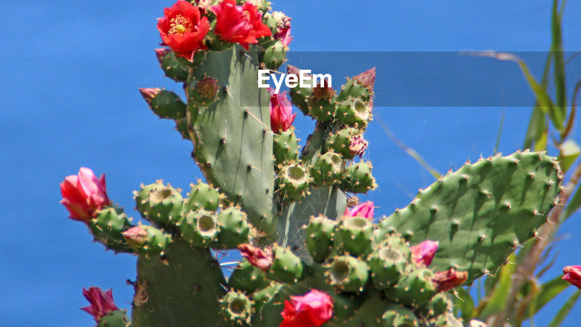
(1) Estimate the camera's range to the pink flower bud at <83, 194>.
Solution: 88.9 cm or so.
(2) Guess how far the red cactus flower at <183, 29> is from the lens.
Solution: 91.6 cm from the camera.
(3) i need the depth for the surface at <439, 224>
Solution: About 96.6 cm.
